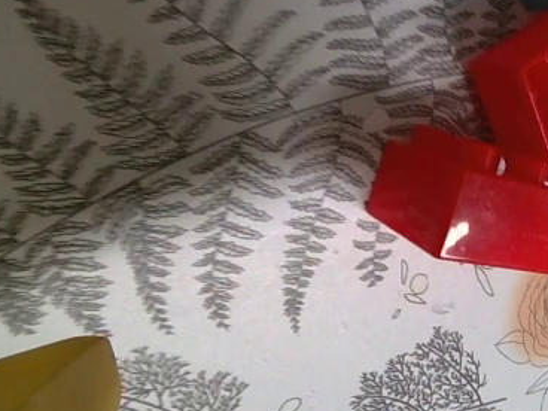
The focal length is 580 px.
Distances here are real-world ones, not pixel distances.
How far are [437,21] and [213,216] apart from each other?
70mm

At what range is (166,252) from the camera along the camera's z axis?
5.12 inches

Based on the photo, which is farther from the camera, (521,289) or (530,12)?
(521,289)

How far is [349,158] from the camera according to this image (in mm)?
137

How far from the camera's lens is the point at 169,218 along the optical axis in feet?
0.420

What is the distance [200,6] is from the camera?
4.59 inches

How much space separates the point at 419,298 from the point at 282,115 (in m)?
0.064

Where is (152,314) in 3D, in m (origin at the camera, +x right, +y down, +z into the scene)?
(-0.026, 0.023, 0.133)

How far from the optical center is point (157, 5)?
0.374ft

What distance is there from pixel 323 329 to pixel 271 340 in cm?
1.4

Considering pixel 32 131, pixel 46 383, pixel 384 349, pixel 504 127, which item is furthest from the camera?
pixel 384 349

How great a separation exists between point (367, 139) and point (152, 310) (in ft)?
0.203

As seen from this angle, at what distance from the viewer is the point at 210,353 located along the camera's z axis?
0.141m

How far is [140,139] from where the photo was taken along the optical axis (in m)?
0.121

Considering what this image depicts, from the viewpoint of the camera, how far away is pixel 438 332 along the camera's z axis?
162 mm

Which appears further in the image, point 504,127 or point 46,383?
point 504,127

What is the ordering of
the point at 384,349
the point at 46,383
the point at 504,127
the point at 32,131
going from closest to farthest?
1. the point at 46,383
2. the point at 32,131
3. the point at 504,127
4. the point at 384,349

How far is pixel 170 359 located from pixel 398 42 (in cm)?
9.0

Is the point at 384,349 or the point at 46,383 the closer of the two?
the point at 46,383

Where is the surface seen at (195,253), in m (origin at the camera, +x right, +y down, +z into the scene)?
(-0.017, 0.010, 0.132)

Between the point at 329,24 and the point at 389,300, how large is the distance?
2.86 inches

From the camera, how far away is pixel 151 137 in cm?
12.2

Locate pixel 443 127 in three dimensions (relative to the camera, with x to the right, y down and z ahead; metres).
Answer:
(0.043, -0.020, 0.143)
